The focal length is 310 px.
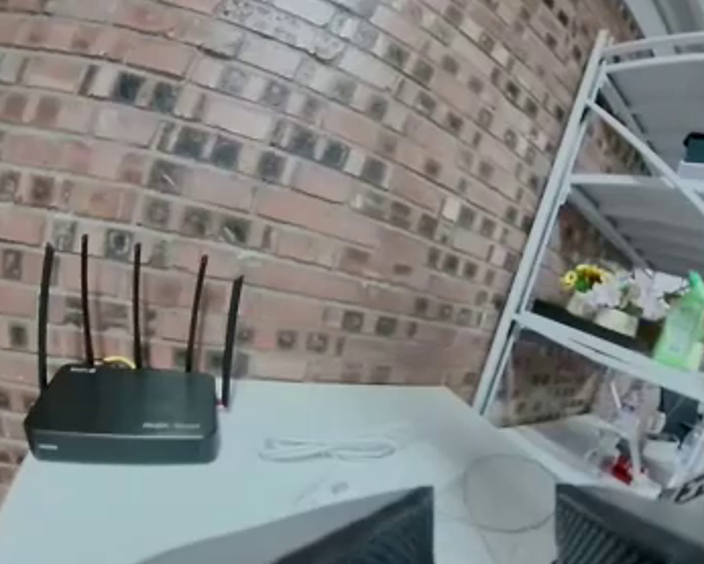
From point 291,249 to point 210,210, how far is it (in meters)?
0.155

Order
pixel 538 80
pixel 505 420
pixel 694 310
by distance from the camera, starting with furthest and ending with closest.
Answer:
pixel 505 420 → pixel 538 80 → pixel 694 310

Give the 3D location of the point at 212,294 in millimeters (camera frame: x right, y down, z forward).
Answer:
(-249, 17, 573)

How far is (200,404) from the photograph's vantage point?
0.417 m

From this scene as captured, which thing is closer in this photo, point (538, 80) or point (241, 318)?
point (241, 318)

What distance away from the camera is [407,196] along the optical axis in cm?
65.0

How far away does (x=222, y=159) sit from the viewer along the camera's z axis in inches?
21.25

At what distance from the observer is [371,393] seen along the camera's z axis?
659 millimetres

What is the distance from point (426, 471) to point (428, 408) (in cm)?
22.8

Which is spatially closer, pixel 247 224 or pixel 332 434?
pixel 332 434

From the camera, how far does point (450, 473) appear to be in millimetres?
405

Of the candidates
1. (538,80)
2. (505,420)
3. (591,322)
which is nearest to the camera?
(591,322)

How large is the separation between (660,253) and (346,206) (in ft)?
3.795

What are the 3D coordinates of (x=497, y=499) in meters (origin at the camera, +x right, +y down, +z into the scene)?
(0.191, 0.325, 0.343)

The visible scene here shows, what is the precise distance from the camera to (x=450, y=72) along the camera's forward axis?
1.999 feet

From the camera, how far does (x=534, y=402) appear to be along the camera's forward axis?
0.923 metres

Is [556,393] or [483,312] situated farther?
[556,393]

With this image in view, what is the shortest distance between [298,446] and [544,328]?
0.589 m

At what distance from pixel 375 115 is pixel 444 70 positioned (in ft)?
0.647

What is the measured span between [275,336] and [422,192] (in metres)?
0.420

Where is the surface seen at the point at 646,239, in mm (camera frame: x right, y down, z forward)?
(992, -205, 745)

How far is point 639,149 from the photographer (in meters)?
0.475

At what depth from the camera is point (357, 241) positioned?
0.637 metres
